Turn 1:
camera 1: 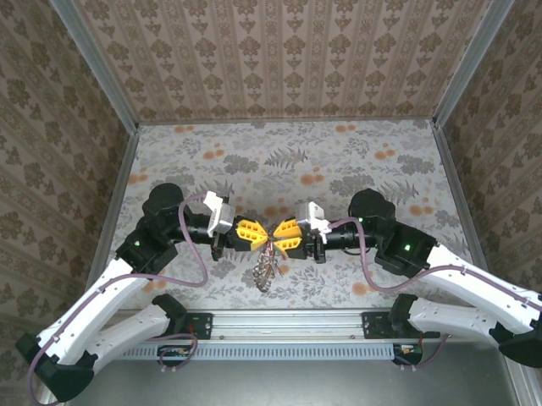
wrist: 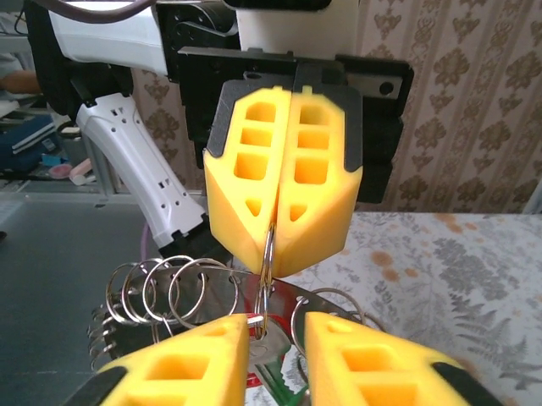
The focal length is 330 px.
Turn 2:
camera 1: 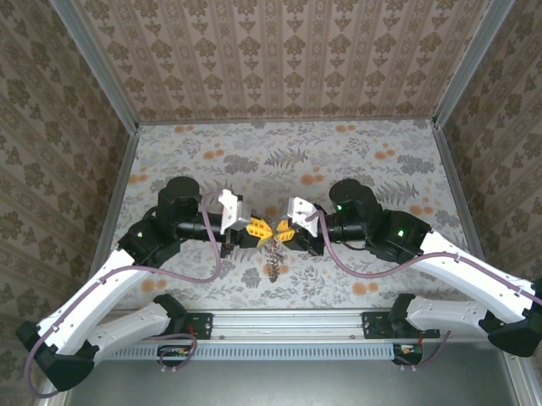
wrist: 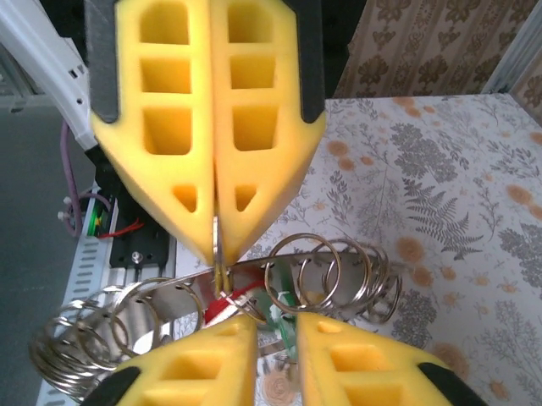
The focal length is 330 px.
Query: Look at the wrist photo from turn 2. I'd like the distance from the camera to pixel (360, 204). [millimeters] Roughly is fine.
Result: 510 millimetres
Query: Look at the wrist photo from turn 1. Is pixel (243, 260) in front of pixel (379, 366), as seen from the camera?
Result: no
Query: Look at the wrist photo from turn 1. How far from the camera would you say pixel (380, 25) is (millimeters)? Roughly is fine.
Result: 585 millimetres
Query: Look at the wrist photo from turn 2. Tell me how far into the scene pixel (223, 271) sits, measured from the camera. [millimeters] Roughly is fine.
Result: 77 millimetres
